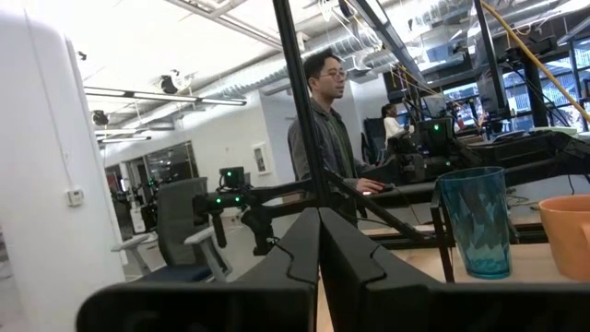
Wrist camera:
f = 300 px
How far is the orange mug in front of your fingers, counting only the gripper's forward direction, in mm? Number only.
233

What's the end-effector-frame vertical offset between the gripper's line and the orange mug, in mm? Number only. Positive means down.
+144

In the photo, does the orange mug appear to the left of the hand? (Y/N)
N

